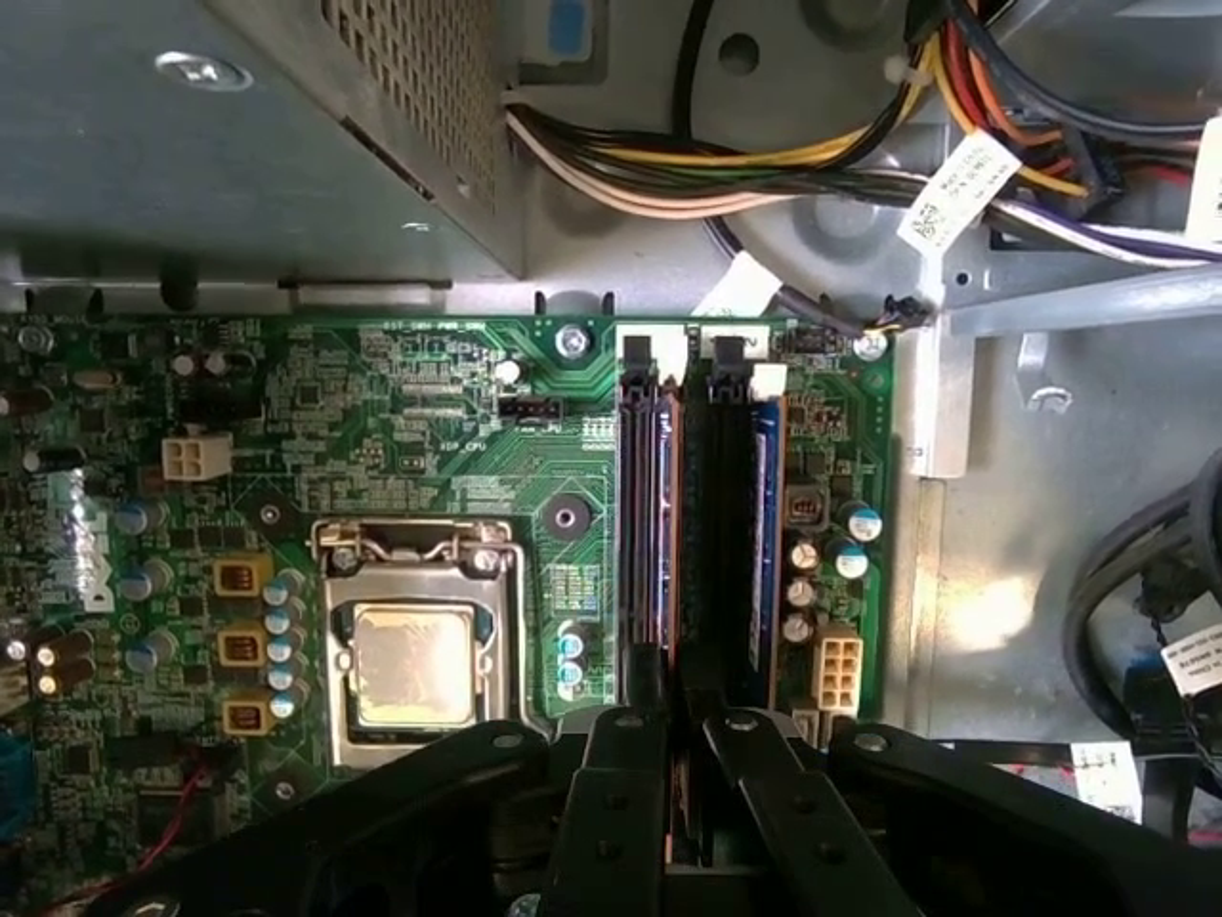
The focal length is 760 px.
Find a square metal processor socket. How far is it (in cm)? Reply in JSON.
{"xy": [413, 650], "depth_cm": 18.9}
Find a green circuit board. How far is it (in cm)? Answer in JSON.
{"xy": [346, 419], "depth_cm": 18.7}
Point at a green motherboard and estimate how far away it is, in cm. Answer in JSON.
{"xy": [308, 545], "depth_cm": 19.1}
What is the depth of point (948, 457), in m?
0.19
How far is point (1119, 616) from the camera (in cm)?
20.9
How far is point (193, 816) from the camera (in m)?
0.20
